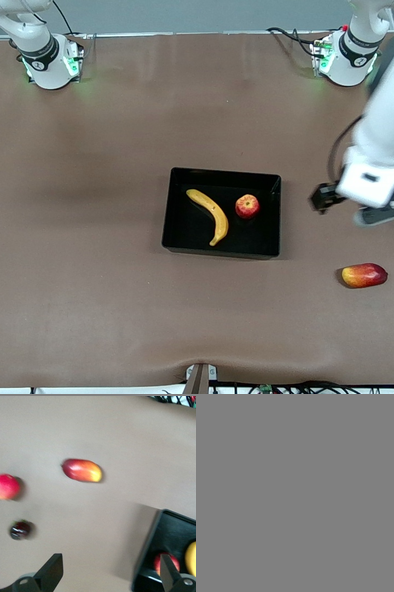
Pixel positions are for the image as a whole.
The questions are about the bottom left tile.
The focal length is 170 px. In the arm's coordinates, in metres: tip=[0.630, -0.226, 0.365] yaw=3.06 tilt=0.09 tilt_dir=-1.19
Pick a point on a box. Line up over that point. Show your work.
Box: at (148, 564)
Going straight down, the gripper lands at: (123, 518)
Offset right in the picture ~ 0.078 m
Offset up in the picture ~ -0.152 m
Picture right, in the arm's axes = (cos(yaw), sin(yaw)) = (cos(3.06), sin(3.06)) = (-0.997, 0.082)
Picture up, in the arm's axes = (-sin(yaw), cos(yaw)) = (-0.082, -0.997)
Move = offset right * picture right + offset up * picture up = 0.078 * (-0.997, 0.082) + (-0.152) * (-0.082, -0.997) = (-0.065, 0.158) m
Target = tip + move = (0.630, -0.226) + (-0.065, 0.158) = (0.565, -0.068) m
Distance to move = sqrt((-0.065)**2 + 0.158**2) = 0.171 m
Lined up before the move (within 0.02 m)? 0.171 >= 0.02, so no
